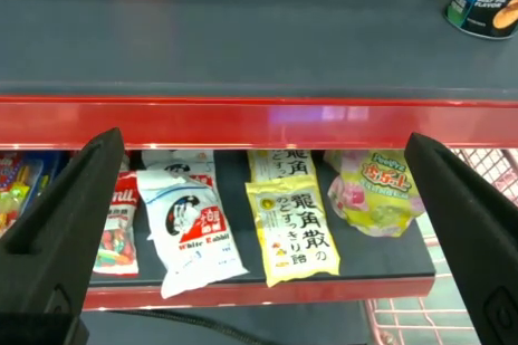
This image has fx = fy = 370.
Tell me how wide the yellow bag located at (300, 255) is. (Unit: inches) 4.7 inches wide.
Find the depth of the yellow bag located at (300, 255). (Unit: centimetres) It's roughly 59.1 centimetres from the lens.
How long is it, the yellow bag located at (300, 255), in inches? It comes to about 7.0 inches.
